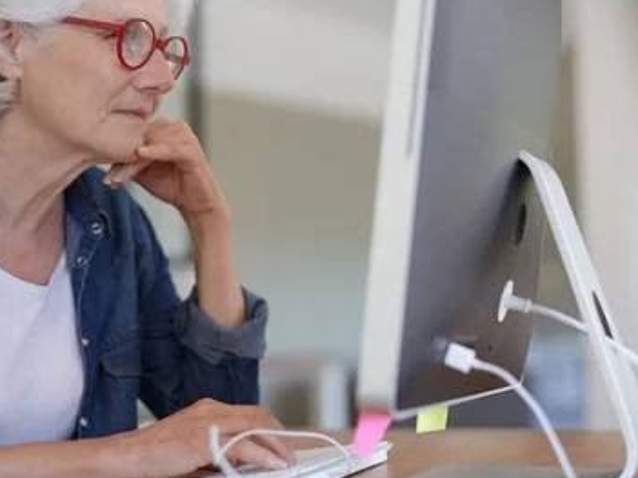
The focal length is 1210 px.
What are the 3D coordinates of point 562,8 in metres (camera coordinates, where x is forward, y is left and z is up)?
(1.23, -0.25, 0.24)

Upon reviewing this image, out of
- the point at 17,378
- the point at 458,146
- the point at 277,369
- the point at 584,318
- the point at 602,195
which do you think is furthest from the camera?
the point at 277,369

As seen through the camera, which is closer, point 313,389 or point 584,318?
point 584,318

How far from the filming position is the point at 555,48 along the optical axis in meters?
1.21

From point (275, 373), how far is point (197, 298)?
12.3 ft

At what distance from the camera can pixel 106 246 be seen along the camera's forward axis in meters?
1.71

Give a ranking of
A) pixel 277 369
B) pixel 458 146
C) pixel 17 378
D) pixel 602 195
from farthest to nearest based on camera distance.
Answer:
1. pixel 277 369
2. pixel 602 195
3. pixel 17 378
4. pixel 458 146

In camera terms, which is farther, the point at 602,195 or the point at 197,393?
the point at 602,195

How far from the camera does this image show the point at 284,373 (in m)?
5.48

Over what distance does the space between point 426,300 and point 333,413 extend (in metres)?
4.58

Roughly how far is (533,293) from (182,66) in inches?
26.9

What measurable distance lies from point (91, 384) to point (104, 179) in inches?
12.7

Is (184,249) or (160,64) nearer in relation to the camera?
(160,64)

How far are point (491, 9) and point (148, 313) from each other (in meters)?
0.95

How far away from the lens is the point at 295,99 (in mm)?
6059

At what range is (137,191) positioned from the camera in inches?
237

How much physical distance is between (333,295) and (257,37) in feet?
4.45

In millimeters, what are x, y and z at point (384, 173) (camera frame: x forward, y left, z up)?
(805, -44, 44)

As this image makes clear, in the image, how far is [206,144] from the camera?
5.99 m

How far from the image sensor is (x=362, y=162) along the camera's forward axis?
5.98 metres

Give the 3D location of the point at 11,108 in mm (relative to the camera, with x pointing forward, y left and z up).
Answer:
(1641, 417, 178)

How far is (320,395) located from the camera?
5.46 m

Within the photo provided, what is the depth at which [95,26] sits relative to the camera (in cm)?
160
